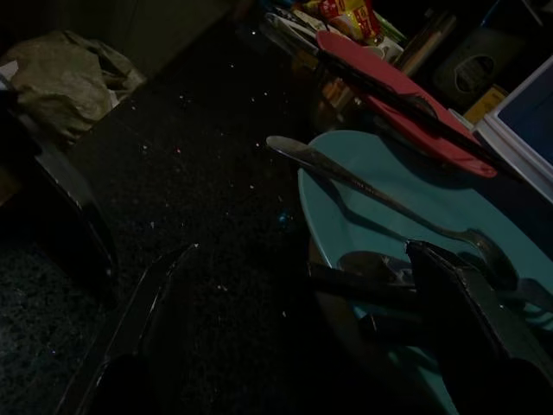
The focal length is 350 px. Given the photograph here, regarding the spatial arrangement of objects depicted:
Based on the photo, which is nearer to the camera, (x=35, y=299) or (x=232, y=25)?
(x=35, y=299)

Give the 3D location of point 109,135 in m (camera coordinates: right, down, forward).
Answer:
(-0.096, -0.038, 0.200)

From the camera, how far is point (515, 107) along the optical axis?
1.434 ft

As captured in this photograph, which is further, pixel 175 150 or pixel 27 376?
pixel 175 150

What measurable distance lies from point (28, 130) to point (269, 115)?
23.9cm

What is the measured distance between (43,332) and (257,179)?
0.161 meters

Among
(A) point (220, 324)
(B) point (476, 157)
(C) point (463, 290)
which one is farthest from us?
(B) point (476, 157)

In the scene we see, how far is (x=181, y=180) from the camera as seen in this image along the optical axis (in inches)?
8.12

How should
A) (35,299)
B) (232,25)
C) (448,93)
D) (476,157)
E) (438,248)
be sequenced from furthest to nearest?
(448,93), (232,25), (476,157), (35,299), (438,248)

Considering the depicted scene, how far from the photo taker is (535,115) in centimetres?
42.2

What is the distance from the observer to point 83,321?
0.123m

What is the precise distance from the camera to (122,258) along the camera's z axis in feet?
0.487

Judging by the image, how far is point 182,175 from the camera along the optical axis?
0.685ft

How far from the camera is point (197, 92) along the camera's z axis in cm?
29.8

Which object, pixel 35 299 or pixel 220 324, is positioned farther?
pixel 220 324

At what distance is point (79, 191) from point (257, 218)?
109 millimetres

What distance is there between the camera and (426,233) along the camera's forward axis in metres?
0.228

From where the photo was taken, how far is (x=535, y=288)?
218 millimetres

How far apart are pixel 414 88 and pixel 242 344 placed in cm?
39.2

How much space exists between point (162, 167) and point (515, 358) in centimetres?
18.6

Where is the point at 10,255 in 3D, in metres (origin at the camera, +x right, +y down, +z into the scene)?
(-0.096, 0.020, 0.126)

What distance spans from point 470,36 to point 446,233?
56.2cm

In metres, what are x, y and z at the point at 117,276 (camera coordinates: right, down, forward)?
(-0.064, 0.030, 0.140)
